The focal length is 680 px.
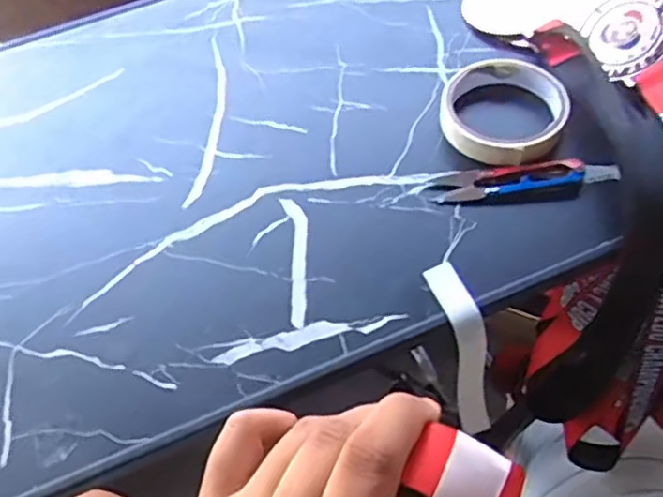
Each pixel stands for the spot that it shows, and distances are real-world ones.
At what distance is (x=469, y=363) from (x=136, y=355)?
203 millimetres

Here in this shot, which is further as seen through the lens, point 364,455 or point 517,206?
point 517,206

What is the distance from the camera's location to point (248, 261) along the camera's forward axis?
17.36 inches

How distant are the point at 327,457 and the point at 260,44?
16.53 inches

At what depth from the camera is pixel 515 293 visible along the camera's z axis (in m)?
0.412

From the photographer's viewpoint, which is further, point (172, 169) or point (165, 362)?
point (172, 169)

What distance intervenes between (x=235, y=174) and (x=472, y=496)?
1.070 ft

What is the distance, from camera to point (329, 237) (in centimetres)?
44.6

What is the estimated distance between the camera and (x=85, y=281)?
1.445ft

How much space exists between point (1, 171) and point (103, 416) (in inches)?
8.74

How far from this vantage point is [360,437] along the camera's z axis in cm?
20.2

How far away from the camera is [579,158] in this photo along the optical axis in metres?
0.453

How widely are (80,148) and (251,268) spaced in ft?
0.572

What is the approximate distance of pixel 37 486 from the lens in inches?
14.41

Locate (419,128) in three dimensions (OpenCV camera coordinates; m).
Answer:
(0.063, -0.086, 0.487)

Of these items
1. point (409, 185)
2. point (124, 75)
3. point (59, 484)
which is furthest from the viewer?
point (124, 75)

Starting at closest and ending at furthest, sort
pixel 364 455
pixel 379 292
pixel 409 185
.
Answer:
1. pixel 364 455
2. pixel 379 292
3. pixel 409 185

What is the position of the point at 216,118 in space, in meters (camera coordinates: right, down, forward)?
(-0.087, -0.098, 0.517)

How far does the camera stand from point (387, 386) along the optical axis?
568 millimetres

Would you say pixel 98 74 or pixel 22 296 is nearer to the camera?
pixel 22 296

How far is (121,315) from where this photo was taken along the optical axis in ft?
1.390

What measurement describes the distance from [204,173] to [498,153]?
0.673 feet

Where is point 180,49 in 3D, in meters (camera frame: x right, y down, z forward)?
(-0.124, -0.164, 0.563)
